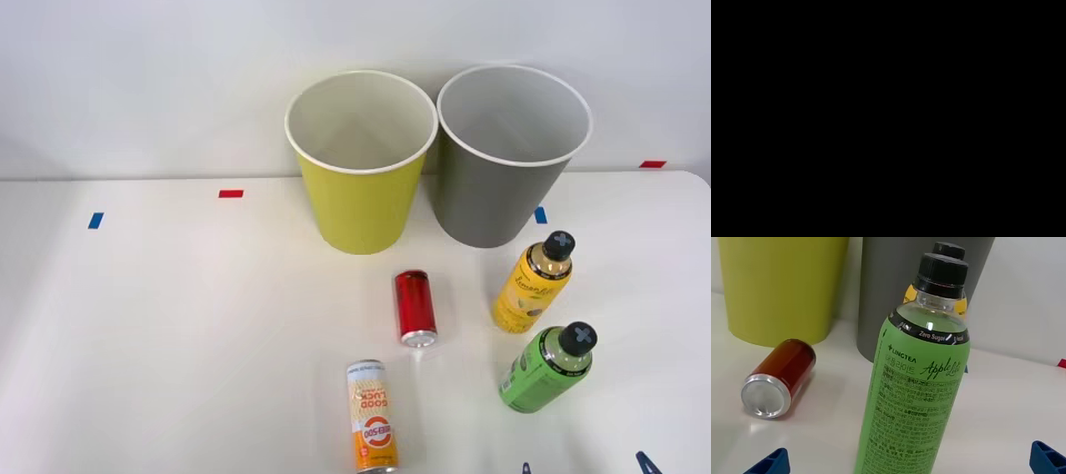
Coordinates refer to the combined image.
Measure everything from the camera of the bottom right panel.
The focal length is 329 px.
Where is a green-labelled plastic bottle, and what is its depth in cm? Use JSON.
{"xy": [918, 399], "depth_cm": 20.9}
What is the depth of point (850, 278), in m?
0.603
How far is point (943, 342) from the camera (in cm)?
19.6
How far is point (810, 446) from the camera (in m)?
0.327
